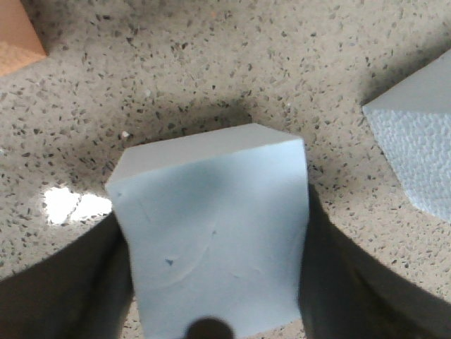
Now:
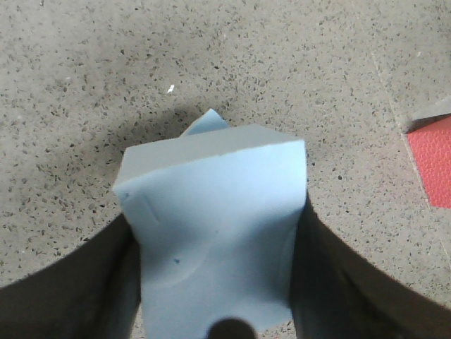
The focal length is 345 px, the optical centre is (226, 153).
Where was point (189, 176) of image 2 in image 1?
moved
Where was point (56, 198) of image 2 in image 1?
[281, 98]
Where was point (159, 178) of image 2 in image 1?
moved
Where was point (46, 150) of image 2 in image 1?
[285, 34]
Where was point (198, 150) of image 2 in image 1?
moved
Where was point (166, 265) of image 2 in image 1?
moved
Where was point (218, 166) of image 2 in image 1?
moved
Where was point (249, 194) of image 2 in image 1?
moved
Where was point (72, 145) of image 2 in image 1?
[315, 35]
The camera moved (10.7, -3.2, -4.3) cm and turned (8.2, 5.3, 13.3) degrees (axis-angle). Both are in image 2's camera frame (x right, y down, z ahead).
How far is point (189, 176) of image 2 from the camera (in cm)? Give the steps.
Same point in image 1: it moved, so can't triangulate
Estimated depth ≈ 9.8 cm
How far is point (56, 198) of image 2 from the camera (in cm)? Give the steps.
Same point in image 1: (281, 98)
Lens distortion: small
Without the rotation = (281, 98) rotated by (-8.2, -5.3, -13.3) degrees = (240, 140)
Parallax in x = 240 - 56 = 184 px
Pixels from centre = 240 - 226 = 14 px
Depth = (focal length × move right - pixels from centre × move ahead) / parallax = (345 × 10.7 - 14 × (-4.3)) / 184 = (3691.5 - (-60.2)) / 184 = 3751.7 / 184 = 20.4 cm
